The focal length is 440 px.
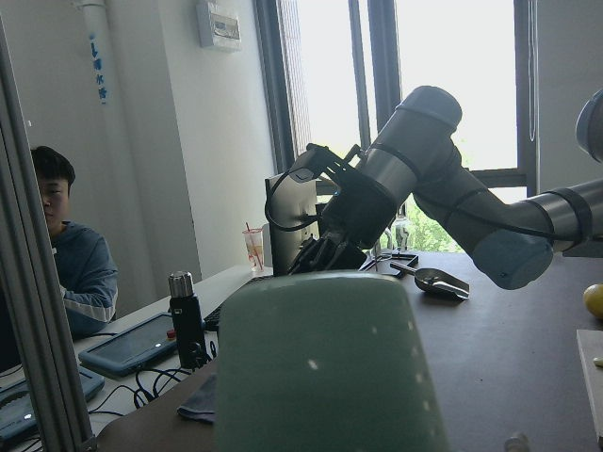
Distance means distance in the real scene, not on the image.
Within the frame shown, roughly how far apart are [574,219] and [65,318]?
2.252ft

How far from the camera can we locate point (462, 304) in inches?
41.74

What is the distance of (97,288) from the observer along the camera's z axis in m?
1.491

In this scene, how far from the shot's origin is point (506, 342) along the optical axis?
0.858 meters

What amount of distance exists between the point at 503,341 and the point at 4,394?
3.650 ft

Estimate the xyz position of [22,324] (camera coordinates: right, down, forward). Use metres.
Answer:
(-0.380, 0.130, 0.593)

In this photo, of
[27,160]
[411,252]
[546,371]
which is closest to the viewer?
[27,160]

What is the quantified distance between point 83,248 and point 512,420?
4.666 feet

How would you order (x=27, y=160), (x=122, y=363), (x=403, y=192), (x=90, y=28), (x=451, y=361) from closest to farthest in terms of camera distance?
1. (x=403, y=192)
2. (x=27, y=160)
3. (x=451, y=361)
4. (x=122, y=363)
5. (x=90, y=28)

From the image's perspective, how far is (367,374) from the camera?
137mm

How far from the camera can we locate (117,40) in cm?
251.7

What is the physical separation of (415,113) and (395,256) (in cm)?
101.9

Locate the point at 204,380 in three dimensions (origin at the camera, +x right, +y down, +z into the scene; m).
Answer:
(-0.186, 0.292, 0.841)

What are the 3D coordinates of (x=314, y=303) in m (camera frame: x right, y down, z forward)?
(0.004, 0.025, 0.148)

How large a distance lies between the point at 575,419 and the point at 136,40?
2.639 m

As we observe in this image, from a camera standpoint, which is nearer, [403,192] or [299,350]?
[299,350]

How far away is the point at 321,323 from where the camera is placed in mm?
144

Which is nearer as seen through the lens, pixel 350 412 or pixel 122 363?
pixel 350 412

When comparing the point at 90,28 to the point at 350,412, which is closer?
the point at 350,412

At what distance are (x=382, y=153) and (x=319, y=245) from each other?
126 millimetres

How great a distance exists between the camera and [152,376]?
3.499 feet

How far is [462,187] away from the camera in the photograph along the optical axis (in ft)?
1.740

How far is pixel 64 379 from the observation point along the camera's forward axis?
0.634 m
